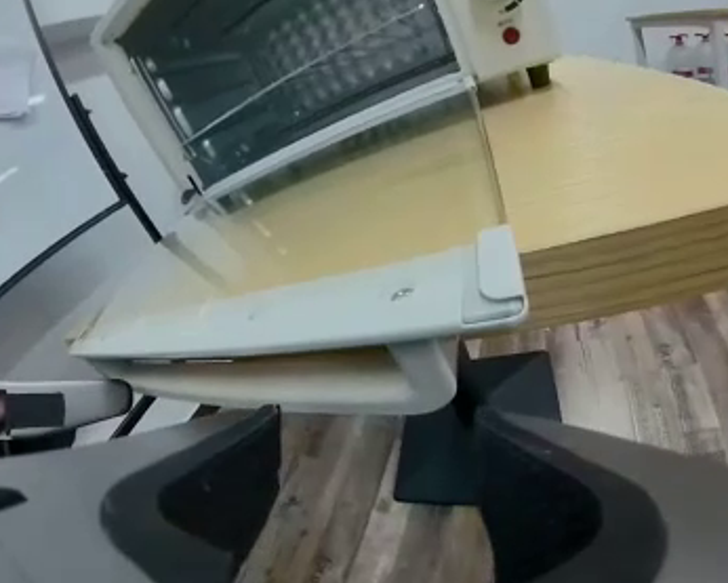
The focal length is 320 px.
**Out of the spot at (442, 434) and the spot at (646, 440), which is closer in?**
spot at (646, 440)

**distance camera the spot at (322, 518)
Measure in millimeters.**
706

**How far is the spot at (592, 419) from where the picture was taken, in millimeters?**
597

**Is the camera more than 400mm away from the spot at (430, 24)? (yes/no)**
no

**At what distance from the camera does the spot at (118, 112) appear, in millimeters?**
881

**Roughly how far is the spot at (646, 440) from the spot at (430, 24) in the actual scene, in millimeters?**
815

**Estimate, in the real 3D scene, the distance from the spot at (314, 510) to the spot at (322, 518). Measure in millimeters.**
35

